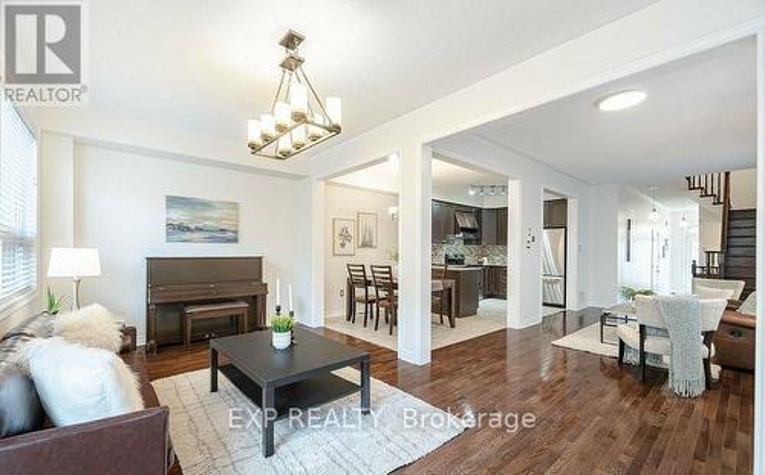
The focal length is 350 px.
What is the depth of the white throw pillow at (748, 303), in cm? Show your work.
Edges: (754, 291), (754, 316)
Real span ≈ 27.8 cm
Apparent span = 316 − 291 = 25 px
Depth = focal length × real span / apparent span = 350 × 27.8 / 25 = 389.2 cm
